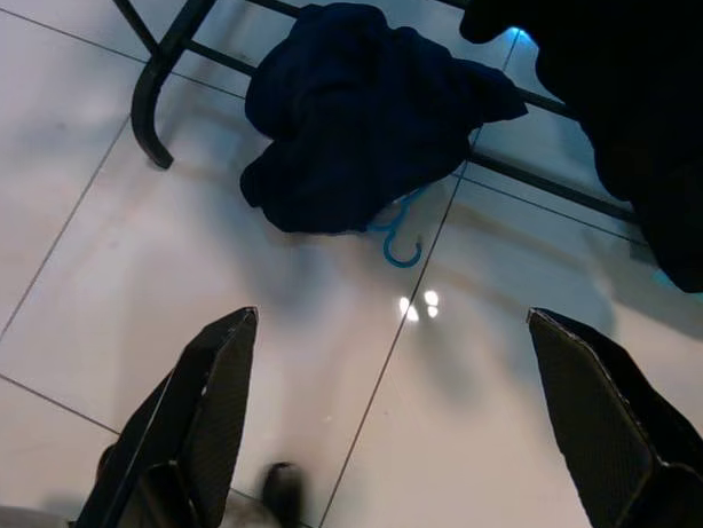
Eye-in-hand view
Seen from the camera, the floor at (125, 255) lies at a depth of 75 cm.
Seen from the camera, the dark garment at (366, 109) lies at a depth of 65 cm.
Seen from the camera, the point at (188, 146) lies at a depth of 80 cm.
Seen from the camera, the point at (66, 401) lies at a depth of 68 cm.
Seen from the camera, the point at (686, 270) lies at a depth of 50 cm.
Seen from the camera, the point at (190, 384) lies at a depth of 8 cm.
